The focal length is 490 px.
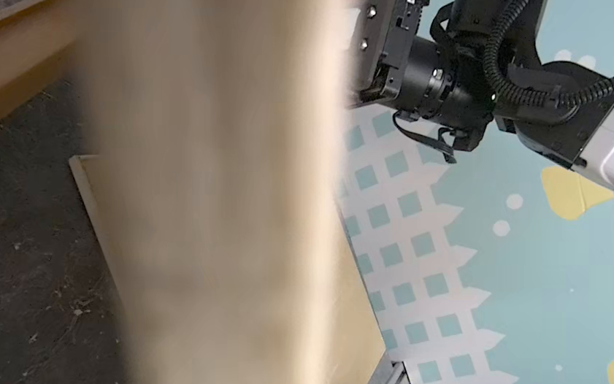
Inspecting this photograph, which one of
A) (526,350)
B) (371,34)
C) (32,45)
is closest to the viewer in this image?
(32,45)

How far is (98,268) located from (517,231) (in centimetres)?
57.8

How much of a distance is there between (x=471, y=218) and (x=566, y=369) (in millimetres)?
226

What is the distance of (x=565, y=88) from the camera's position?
0.387m

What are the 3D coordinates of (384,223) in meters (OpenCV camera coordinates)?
(0.113, 0.050, 0.770)

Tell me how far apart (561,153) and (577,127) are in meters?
0.018

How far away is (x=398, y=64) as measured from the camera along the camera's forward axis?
37.8cm

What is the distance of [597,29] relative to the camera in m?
0.655

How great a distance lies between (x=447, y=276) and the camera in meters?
0.737

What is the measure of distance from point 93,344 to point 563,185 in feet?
1.999

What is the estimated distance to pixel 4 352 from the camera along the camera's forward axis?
212 mm

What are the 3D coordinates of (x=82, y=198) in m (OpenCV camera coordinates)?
(-0.140, 0.004, 0.291)

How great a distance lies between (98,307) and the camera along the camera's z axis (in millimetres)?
272

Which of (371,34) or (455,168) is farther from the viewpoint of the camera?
(455,168)

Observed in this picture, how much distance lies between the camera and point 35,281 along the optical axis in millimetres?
241

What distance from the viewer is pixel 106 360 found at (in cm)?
26.4

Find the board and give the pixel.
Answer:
[221, 299]
